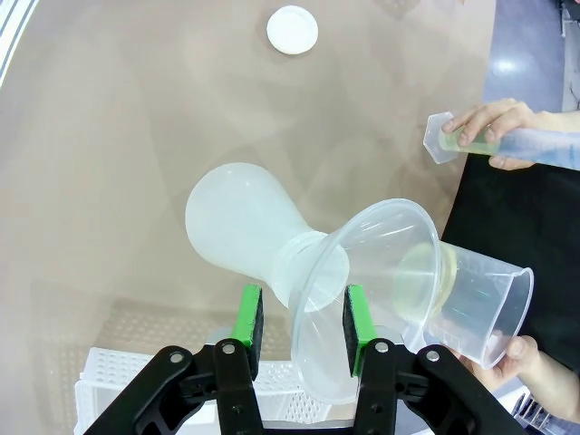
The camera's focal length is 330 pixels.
Looking through the camera, the graduated cylinder at (544, 145) is about 25.8 centimeters away.
Looking through the camera, the spot at pixel (73, 55) is about 22.8 centimeters away.
Going straight from the graduated cylinder at (544, 145) to the spot at pixel (73, 55) covers 46.2 centimeters.
The camera's distance to the white stopper at (292, 29) comes out to 30.5 centimeters.
From the white stopper at (292, 29) to the spot at pixel (397, 368) it is 32.6 centimeters.
Relative to the camera, the spot at pixel (266, 49) sits at a depth of 30.5 centimeters.
